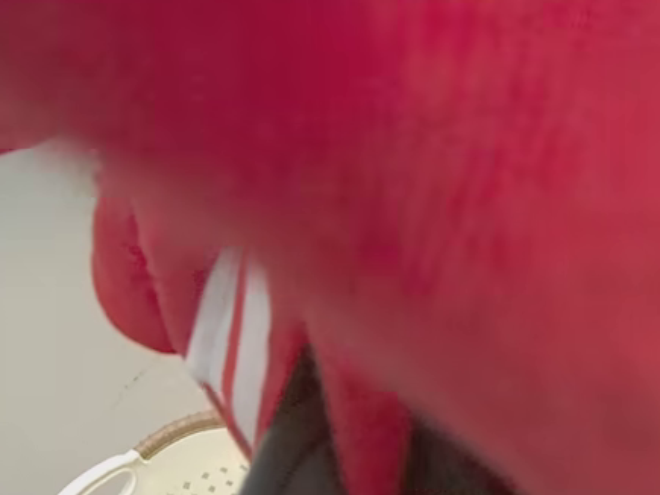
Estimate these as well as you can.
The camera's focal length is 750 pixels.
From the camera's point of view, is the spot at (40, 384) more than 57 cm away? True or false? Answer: true
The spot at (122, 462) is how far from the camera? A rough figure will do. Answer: 0.45 m or so.
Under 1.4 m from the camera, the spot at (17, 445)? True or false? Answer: true
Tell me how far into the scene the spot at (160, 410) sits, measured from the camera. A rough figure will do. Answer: Roughly 0.67 m.
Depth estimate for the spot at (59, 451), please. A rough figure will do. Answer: The spot at (59, 451) sits about 0.66 m away.
